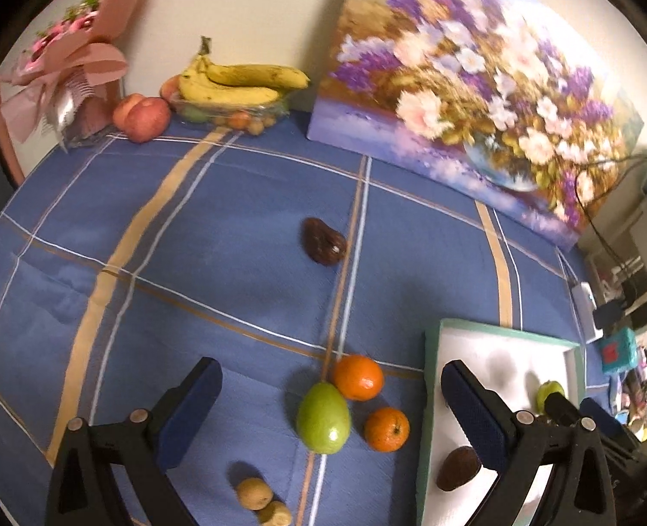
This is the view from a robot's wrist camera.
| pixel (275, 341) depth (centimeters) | 20.0 |
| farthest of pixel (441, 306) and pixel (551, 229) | pixel (551, 229) |
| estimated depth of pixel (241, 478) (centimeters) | 13.6 |
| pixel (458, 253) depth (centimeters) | 29.3 |
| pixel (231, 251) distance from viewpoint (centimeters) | 23.4 |
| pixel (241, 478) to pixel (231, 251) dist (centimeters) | 19.2 |
